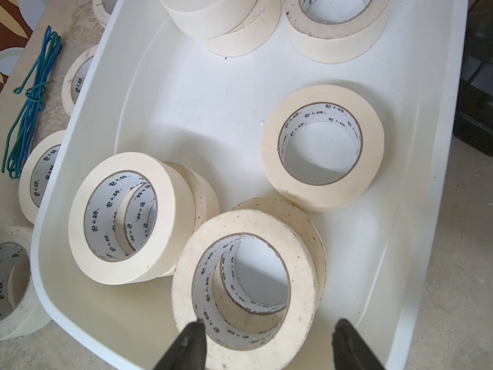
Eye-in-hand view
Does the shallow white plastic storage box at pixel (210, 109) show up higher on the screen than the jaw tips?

Yes

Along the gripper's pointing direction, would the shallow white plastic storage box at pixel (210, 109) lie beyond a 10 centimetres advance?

Yes

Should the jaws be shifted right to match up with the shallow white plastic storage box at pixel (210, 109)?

No

